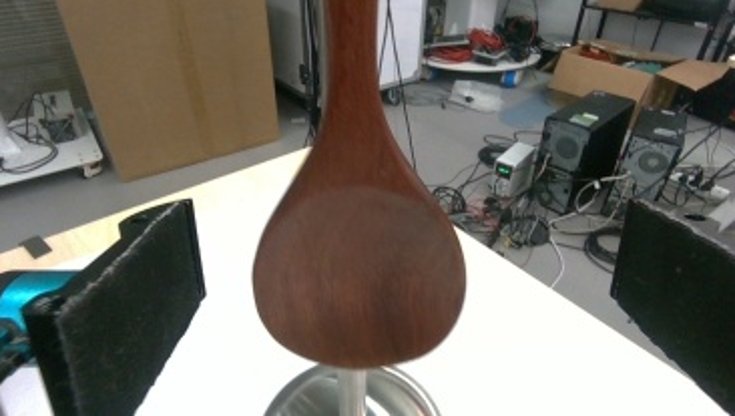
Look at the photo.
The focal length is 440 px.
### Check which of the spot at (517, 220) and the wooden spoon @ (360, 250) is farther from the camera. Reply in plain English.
Farther: the spot at (517, 220)

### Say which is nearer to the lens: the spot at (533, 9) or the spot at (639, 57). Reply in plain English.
the spot at (639, 57)

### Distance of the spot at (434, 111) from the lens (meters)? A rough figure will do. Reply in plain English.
2.5 m.

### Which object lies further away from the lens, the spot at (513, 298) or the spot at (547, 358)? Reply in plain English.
The spot at (513, 298) sits farther back.

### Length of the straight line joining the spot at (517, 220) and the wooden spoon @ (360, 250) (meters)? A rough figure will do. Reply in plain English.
approx 1.6 m

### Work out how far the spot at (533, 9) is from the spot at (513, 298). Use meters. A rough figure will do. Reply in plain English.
Just about 3.3 m.

